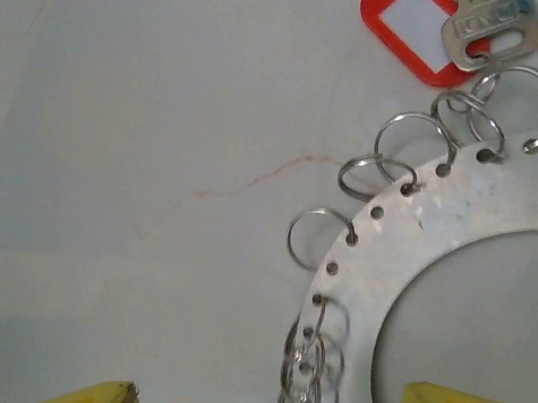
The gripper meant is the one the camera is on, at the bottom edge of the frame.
Are the gripper and the red-tagged key near (406, 9) aligned to within 4 cm?
A: No B: Yes
=> A
Depth of the red-tagged key near (406, 9) from the viewer?
A: 7 cm B: 14 cm C: 28 cm D: 54 cm
=> B
